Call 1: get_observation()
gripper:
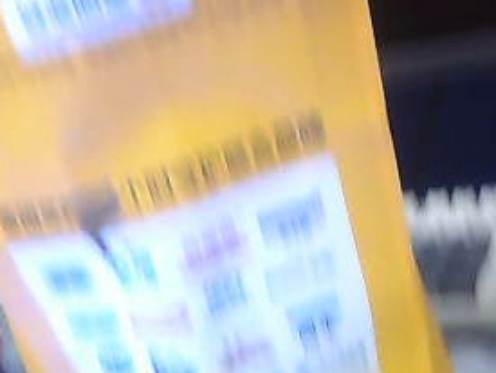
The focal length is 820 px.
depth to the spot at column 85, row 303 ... 27.3 cm.
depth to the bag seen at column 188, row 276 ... 26.4 cm.
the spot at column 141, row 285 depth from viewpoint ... 26.5 cm.
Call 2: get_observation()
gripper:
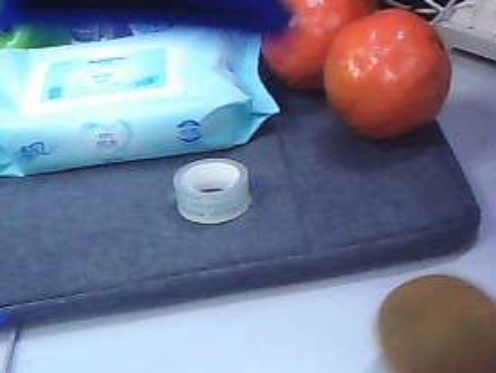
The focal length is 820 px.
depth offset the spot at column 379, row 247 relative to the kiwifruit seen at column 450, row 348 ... 9.5 cm.
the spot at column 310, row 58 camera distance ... 57.7 cm.
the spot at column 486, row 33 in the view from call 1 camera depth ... 50.8 cm.
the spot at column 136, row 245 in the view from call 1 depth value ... 26.0 cm.
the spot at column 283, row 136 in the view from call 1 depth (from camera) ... 26.2 cm.
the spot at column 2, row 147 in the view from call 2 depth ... 56.1 cm.
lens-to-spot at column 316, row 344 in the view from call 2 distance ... 43.6 cm.
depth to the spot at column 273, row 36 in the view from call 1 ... 25.3 cm.
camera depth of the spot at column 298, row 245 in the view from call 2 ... 47.2 cm.
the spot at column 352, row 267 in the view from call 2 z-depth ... 47.4 cm.
